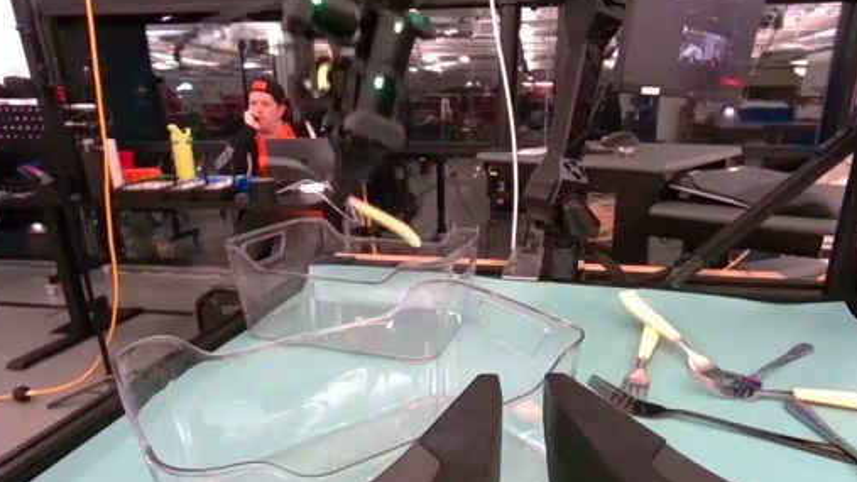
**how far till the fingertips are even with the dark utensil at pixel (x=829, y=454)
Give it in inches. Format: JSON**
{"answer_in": 9.7}

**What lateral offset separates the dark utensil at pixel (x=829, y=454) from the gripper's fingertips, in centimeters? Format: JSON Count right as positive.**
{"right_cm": 25.9}

